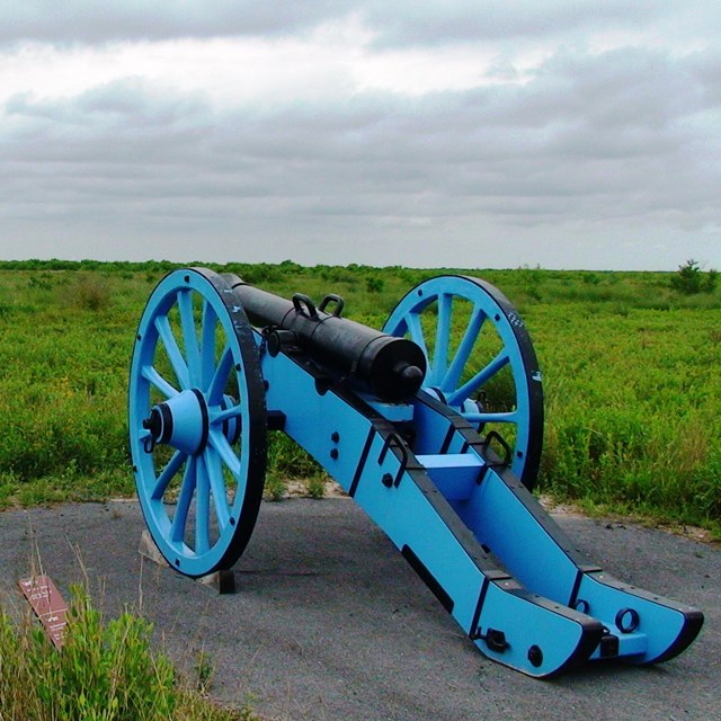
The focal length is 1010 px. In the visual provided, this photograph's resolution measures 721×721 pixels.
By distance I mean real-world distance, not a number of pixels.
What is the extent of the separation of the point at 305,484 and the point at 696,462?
8.16ft

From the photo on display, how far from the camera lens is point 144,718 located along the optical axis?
2820 mm

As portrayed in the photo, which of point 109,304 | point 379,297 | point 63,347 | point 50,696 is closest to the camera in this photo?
point 50,696

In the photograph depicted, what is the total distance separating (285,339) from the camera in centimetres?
504

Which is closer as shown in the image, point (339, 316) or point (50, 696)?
point (50, 696)

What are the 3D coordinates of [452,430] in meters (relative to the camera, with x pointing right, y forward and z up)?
(0.42, 4.59, -0.32)

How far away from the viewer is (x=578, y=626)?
133 inches

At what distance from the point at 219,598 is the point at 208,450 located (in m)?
0.70

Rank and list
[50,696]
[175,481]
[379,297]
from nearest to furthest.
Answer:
[50,696], [175,481], [379,297]

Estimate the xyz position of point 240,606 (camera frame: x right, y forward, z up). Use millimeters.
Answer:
(-519, 4355, -1064)

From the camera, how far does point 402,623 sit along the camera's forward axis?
420cm

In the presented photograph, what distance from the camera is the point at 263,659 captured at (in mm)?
3756

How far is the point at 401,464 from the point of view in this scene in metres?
4.11

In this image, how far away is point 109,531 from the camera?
557 centimetres

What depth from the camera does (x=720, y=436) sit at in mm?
7297

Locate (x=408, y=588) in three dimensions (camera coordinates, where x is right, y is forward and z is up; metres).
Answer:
(0.22, 4.68, -1.06)

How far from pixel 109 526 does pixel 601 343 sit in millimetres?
10988

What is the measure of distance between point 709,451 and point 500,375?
265 cm

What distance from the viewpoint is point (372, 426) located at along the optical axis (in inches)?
170

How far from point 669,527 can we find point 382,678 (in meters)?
2.81

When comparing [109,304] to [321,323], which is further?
[109,304]

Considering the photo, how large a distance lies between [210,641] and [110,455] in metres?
3.27

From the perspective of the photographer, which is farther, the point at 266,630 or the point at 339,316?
the point at 339,316
